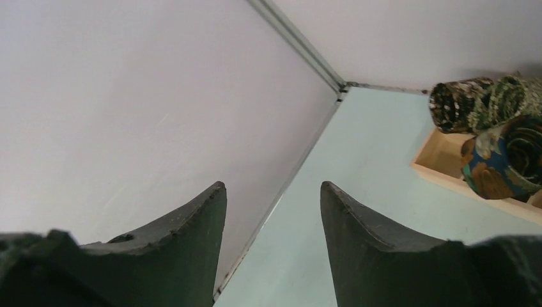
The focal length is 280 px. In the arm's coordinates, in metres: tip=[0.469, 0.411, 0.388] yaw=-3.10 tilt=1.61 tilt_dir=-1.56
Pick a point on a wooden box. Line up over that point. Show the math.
Wooden box: at (435, 164)
Going straight down, the gripper lands: below the picture
Offset right in the picture ≈ 0.046 m
Offset up in the picture ≈ 0.204 m
Picture right, in the arm's axes = (cos(yaw), sin(yaw)) = (cos(-3.10), sin(-3.10)) = (-0.999, -0.042)
Picture up, in the arm's axes = (-sin(yaw), cos(yaw)) = (0.042, -0.999)
Move = offset right × picture right + offset up × picture up = 0.046 × (-0.999, -0.042) + 0.204 × (0.042, -0.999) = (-0.037, -0.206) m
Target = tip + move = (0.469, 0.411) + (-0.037, -0.206) = (0.432, 0.205) m
Length of the move = √((-0.037)² + (-0.206)²) = 0.209 m
Lined up before the move (within 0.02 m)? 0.209 ≥ 0.02, so no
